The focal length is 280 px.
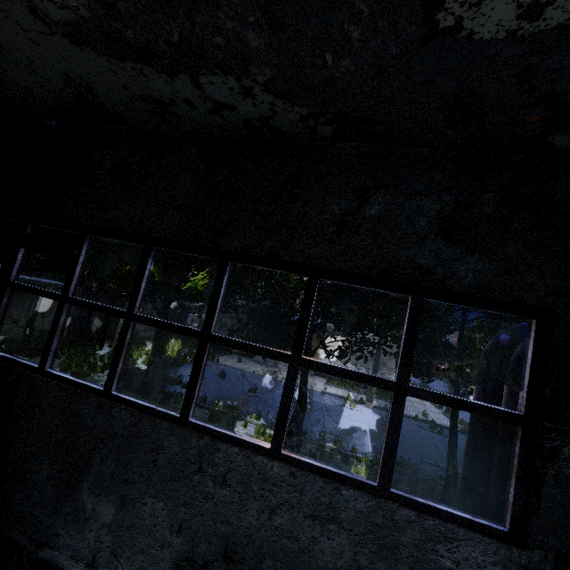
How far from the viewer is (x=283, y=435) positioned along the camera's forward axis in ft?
11.7

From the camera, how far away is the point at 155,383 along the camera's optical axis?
1059 centimetres

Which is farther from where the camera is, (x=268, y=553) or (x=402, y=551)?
(x=268, y=553)

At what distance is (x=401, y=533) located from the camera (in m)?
3.12

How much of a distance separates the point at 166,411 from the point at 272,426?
8.41 meters

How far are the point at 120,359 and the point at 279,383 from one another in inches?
641

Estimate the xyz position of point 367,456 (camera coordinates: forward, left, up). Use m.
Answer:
(10.89, -3.15, -6.55)

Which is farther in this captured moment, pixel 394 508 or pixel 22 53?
pixel 22 53

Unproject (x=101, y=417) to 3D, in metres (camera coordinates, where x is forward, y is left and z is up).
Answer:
(4.10, 2.63, -1.90)

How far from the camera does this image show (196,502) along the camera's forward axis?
363 centimetres

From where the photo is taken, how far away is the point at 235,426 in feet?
35.7

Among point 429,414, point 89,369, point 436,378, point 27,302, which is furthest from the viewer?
point 436,378

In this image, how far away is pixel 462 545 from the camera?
2.99 meters

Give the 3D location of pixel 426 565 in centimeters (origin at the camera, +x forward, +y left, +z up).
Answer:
(303, -150, -297)

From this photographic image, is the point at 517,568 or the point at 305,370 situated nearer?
the point at 517,568

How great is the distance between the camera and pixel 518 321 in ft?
23.6

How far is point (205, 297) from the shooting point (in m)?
8.01

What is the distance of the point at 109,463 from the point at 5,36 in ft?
18.4

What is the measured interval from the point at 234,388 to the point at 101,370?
6540 mm

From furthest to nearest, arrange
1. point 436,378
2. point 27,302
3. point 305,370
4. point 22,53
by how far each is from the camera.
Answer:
point 436,378 → point 27,302 → point 305,370 → point 22,53

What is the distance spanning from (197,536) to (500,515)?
393 centimetres

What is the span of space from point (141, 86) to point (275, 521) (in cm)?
578

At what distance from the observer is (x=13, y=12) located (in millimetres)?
3111
